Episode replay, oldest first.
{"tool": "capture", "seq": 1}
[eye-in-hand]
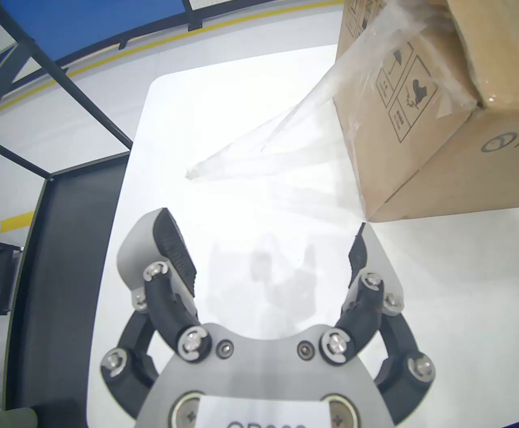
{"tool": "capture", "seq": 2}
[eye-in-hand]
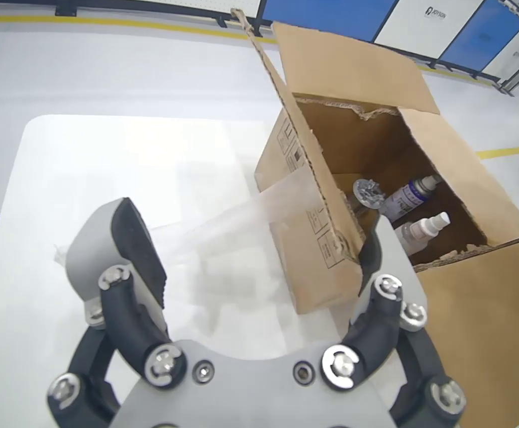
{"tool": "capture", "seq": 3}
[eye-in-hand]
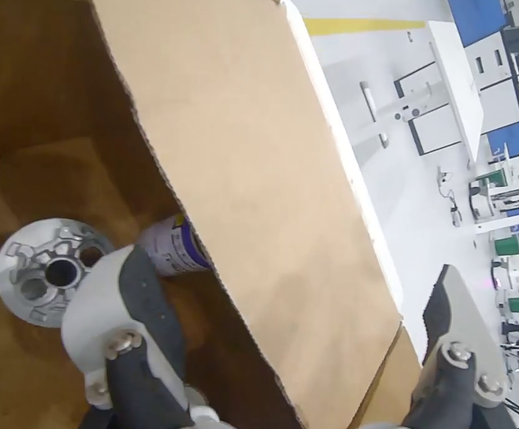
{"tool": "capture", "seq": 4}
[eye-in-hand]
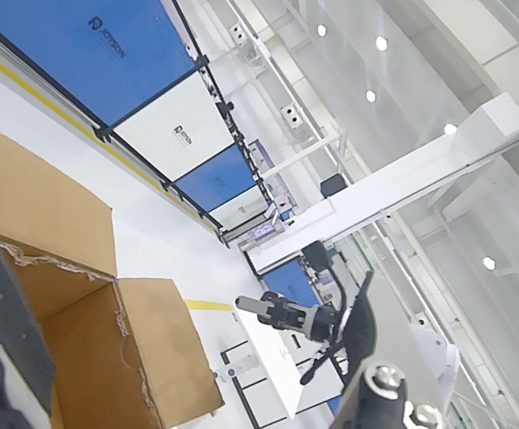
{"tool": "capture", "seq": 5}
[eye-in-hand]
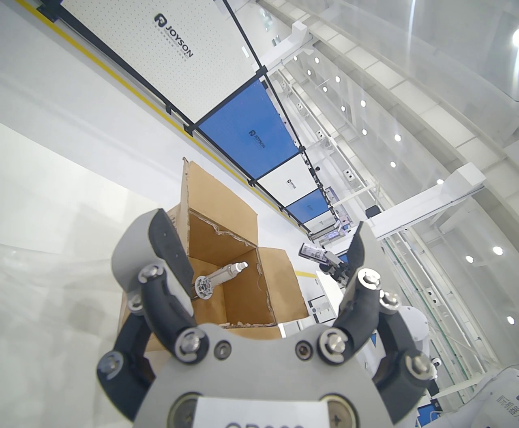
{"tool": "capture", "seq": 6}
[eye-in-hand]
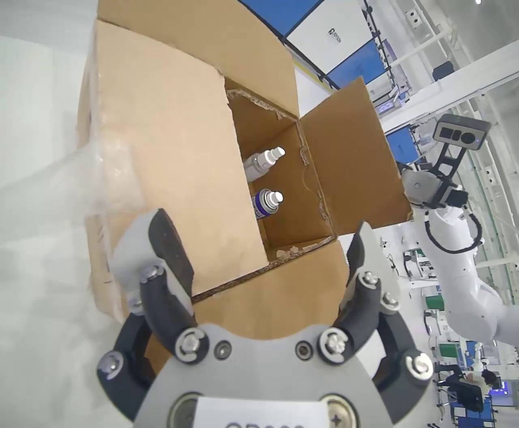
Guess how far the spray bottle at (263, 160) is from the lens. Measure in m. 0.318 meters, roughly.
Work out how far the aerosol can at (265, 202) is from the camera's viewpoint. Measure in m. The depth is 0.307 meters.
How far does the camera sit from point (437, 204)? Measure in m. Roughly 0.272 meters.
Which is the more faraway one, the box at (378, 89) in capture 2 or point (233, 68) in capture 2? My answer is point (233, 68) in capture 2.
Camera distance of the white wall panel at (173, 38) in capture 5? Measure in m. Approximately 1.616 meters.
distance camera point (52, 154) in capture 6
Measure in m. The camera is 0.218 meters from point (52, 154) in capture 6.
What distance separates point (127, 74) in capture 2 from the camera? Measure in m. The camera is 1.353 meters from point (127, 74) in capture 2.
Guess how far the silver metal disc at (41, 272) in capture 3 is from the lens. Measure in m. 0.160 meters, roughly.
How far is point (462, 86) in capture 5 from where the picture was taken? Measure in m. It's roughly 3.675 meters from the lens.
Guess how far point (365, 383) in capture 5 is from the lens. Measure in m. The depth is 0.050 meters.
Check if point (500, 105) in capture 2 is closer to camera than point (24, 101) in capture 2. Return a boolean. False
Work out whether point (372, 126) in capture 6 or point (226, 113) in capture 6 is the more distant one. Point (372, 126) in capture 6, by depth.
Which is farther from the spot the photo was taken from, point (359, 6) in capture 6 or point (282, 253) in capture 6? It's point (359, 6) in capture 6.
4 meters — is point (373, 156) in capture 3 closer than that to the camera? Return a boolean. True
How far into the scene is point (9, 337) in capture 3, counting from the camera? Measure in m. Close to 0.183 meters.
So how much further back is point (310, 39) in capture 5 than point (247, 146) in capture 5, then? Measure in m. That's about 3.006 meters.
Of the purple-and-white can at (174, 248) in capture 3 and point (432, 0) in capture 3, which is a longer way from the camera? That would be point (432, 0) in capture 3.
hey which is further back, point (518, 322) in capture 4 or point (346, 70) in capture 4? point (346, 70) in capture 4
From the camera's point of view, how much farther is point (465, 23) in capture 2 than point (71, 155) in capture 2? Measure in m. by 2.244 meters
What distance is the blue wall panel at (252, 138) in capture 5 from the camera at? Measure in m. The depth is 2.720 meters.
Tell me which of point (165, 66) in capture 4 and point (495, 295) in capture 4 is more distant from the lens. Point (495, 295) in capture 4 is farther.
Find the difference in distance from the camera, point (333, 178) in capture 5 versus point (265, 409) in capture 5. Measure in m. Point (333, 178) in capture 5 is farther by 6.668 meters.
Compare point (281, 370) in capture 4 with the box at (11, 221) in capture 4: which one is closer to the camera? The box at (11, 221) in capture 4.
